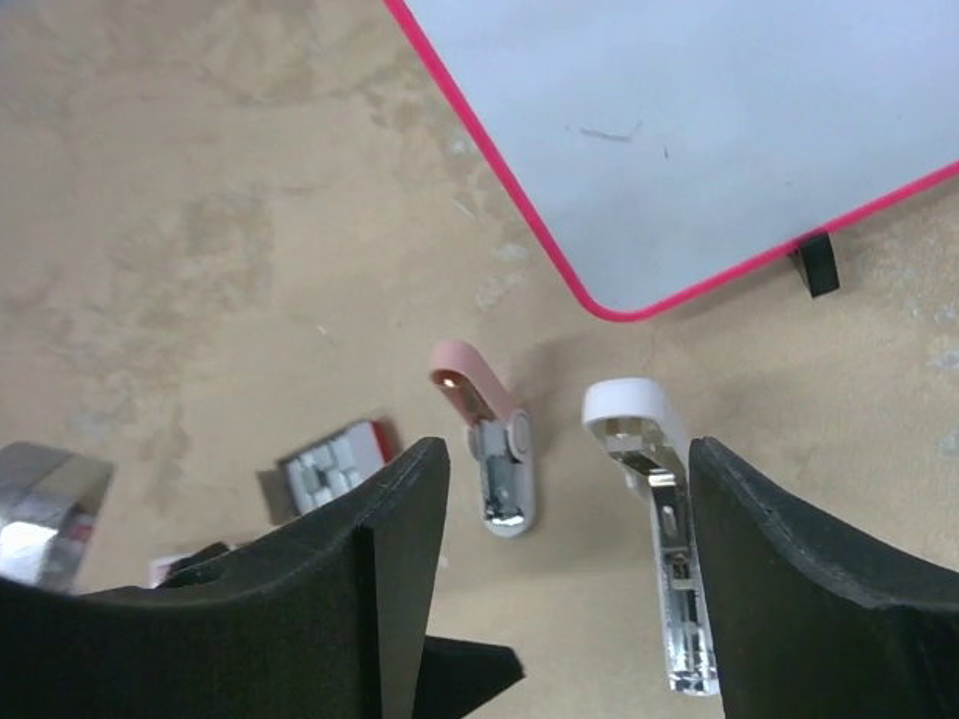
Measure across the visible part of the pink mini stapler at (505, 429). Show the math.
Actual size: about 3.3 cm
Opposite edges: (468, 444), (529, 421)
Apparent size = sqrt((529 - 468)^2 + (444 - 421)^2) = 65 px
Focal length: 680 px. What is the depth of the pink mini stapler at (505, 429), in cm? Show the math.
Depth = focal length * actual size / apparent size = 680 * 3.3 / 65 = 34.5 cm
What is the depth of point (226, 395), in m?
0.424
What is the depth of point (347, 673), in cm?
8.4
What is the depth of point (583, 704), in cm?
33.9
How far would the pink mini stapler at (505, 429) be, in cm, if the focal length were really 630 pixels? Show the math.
Depth = focal length * actual size / apparent size = 630 * 3.3 / 65 = 32.0 cm
